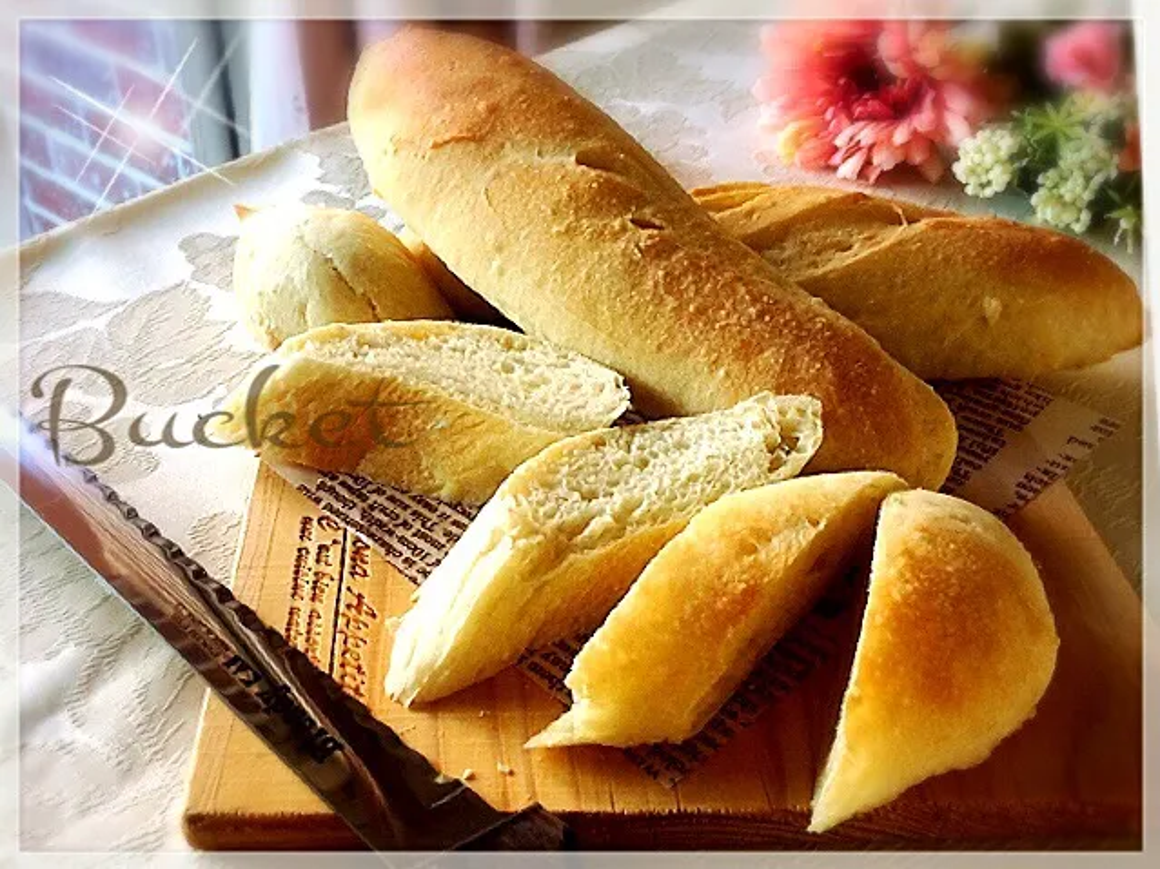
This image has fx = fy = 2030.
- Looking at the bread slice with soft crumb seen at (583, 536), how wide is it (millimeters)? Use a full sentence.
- A grasp on the bread slice with soft crumb seen at (583, 536) requires a jaw opening of about 42 mm.
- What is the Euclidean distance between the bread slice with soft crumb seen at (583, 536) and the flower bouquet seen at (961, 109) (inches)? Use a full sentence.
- The distance separating the bread slice with soft crumb seen at (583, 536) and the flower bouquet seen at (961, 109) is roughly 11.1 in.
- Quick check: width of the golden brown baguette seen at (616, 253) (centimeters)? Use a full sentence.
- The golden brown baguette seen at (616, 253) is roughly 6.0 cm across.
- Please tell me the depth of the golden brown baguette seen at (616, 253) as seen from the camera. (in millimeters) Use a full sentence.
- In this image, the depth of the golden brown baguette seen at (616, 253) is roughly 602 mm.
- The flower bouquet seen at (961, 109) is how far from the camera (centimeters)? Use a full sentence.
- The distance between the lens and the flower bouquet seen at (961, 109) is 72.8 cm.
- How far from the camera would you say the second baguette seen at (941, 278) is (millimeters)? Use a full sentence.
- The z-distance from the camera to the second baguette seen at (941, 278) is 635 mm.
